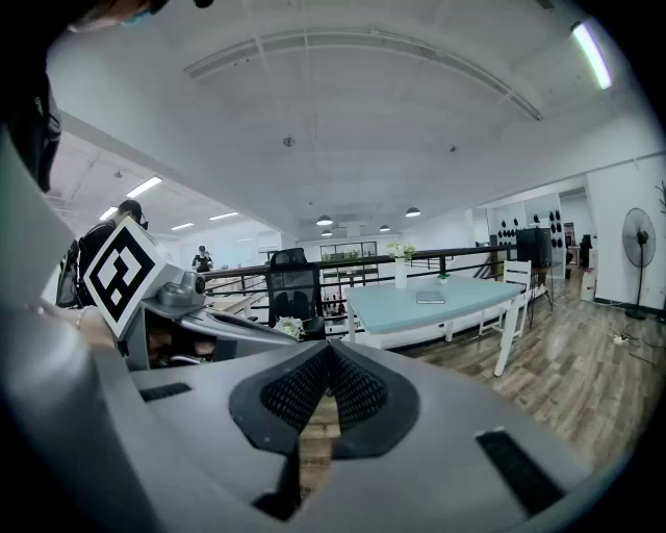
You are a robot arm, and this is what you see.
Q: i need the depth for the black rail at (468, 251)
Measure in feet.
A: about 5.0 ft
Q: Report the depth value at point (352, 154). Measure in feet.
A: about 10.7 ft
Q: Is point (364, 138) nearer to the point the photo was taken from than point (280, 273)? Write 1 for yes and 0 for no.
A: 0
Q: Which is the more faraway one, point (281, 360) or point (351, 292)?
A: point (351, 292)
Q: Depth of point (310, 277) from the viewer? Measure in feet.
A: about 4.3 ft
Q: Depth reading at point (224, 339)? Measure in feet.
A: about 0.3 ft
